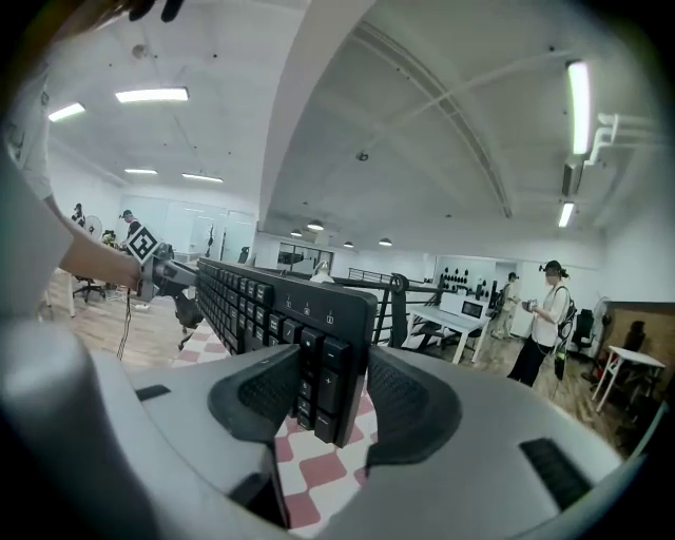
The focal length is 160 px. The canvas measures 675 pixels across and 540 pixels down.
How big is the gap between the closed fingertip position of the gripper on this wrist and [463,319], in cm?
231.4

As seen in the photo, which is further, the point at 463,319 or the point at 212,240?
the point at 212,240

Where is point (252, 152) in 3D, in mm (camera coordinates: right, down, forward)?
(-2154, -3015, 3340)

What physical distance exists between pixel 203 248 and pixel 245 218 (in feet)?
5.933

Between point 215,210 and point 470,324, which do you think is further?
point 215,210

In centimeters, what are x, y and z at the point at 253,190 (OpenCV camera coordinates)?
(-298.0, -284.1, 511.4)

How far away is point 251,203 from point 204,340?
6.384 metres

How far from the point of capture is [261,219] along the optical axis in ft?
16.494

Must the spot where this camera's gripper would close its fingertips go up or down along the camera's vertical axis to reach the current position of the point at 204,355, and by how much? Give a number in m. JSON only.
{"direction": "down", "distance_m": 0.265}

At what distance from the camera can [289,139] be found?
119.9 centimetres

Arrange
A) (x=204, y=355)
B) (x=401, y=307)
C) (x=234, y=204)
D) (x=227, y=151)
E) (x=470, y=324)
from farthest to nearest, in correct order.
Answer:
(x=234, y=204)
(x=227, y=151)
(x=470, y=324)
(x=401, y=307)
(x=204, y=355)

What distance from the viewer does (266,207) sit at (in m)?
3.558

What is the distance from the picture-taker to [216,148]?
9.955 ft

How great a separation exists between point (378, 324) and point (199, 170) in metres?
6.785

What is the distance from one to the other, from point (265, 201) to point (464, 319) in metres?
4.038

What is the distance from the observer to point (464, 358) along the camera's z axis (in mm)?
2181

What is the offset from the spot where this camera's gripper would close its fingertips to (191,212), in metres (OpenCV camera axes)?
(-4.912, -1.963, 4.087)

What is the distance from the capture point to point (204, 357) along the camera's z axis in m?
0.436

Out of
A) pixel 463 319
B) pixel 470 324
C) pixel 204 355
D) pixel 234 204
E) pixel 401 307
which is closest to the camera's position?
pixel 204 355

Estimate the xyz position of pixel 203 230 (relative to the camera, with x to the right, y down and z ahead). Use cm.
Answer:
(-449.8, -129.0, 444.3)

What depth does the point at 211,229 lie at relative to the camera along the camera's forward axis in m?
4.578

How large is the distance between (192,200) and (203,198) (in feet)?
1.263

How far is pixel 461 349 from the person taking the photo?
1.330 metres

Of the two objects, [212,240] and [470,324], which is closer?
[470,324]

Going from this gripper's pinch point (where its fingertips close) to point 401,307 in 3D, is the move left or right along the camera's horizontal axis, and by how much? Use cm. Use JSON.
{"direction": "right", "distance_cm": 52.2}

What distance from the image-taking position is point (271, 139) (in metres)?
1.192

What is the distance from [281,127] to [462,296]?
2.726 metres
